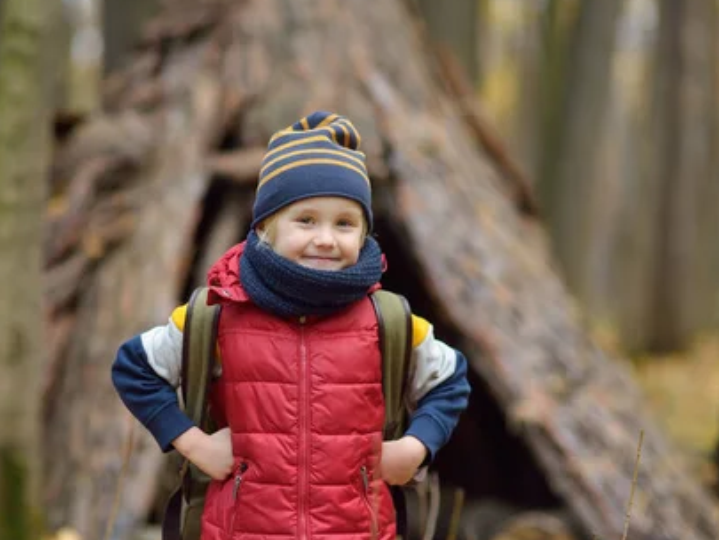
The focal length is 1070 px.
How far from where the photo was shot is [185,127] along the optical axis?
608 centimetres

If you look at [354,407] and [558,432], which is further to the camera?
[558,432]

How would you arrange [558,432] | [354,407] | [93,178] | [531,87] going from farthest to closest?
1. [531,87]
2. [93,178]
3. [558,432]
4. [354,407]

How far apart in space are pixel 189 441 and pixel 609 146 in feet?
87.6

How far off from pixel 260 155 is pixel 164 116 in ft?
2.44

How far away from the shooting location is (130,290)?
17.7ft

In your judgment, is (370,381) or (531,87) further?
(531,87)

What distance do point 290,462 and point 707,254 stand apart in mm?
13688

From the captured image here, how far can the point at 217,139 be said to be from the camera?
20.0ft

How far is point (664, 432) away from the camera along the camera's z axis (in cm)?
614

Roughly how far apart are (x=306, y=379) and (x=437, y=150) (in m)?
3.95

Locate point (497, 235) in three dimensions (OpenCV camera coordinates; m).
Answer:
(0.78, -0.20, 6.11)

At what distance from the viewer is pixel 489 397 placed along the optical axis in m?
6.35

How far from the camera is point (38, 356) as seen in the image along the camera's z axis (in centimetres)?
454

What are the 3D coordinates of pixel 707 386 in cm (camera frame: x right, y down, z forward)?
(365, 122, 1145)

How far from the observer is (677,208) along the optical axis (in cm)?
1329

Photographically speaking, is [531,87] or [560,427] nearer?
[560,427]

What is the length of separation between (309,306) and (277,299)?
0.08m

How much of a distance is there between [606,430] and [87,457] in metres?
2.49

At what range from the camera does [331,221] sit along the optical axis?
2.54 metres

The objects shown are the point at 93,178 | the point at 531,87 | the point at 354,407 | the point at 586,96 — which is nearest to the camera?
the point at 354,407

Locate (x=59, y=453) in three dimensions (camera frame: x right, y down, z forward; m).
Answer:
(-1.44, 0.88, 5.08)

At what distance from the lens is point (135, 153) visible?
6.12m
